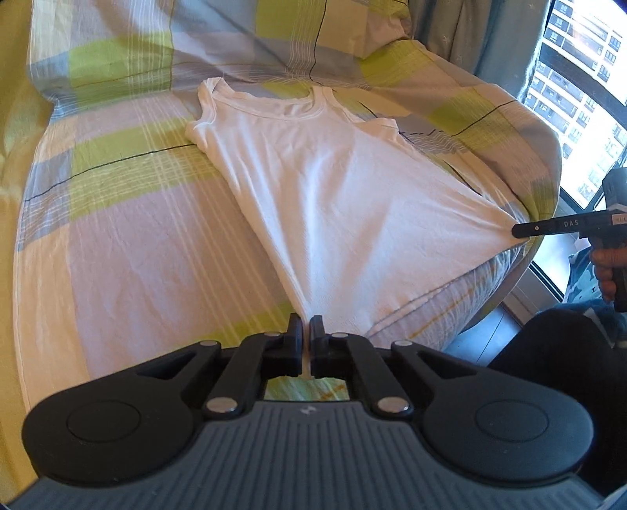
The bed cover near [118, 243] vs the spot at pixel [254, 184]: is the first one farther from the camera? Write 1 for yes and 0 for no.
0
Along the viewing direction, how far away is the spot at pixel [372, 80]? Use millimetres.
Close to 649 mm.
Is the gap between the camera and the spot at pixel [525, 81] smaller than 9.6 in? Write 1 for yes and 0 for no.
0
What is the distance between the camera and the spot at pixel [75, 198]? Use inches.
It's about 8.2 in away.
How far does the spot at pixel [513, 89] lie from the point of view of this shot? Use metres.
That's 0.532 m.
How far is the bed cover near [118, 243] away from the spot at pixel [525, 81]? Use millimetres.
About 891 mm, straight-line.
